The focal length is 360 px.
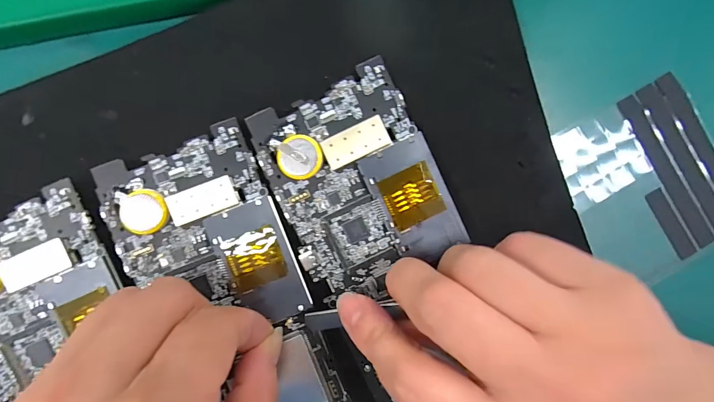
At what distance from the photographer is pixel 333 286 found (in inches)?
6.64

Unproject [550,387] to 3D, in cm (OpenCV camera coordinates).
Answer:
(5.8, 5.6, 10.7)

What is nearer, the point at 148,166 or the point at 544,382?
the point at 544,382

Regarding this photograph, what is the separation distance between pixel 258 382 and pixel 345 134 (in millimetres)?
110

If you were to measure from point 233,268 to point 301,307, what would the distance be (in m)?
0.037

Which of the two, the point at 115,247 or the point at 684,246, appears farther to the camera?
the point at 684,246

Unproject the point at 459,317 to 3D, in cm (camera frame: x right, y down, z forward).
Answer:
(3.2, 3.7, 11.2)

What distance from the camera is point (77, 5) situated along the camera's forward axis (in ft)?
0.518

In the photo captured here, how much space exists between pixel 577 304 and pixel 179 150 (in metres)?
0.170

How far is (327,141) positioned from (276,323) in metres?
0.088

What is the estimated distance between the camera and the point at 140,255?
0.527 ft

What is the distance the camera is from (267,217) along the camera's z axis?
0.540 ft

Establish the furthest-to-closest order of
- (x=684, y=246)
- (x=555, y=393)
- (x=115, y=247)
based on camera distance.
1. (x=684, y=246)
2. (x=115, y=247)
3. (x=555, y=393)

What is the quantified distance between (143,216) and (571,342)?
174mm

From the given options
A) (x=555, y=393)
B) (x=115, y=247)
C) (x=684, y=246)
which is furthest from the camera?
(x=684, y=246)

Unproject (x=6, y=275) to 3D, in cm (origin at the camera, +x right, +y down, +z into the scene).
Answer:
(-15.8, 3.3, 15.4)

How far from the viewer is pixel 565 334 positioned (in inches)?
4.41

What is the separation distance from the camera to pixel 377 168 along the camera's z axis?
164mm

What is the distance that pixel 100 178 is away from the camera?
0.158m

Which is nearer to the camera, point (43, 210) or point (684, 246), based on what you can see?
point (43, 210)

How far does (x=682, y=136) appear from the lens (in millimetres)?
195

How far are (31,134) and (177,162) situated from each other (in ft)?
0.235

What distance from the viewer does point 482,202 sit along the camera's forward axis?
179 mm
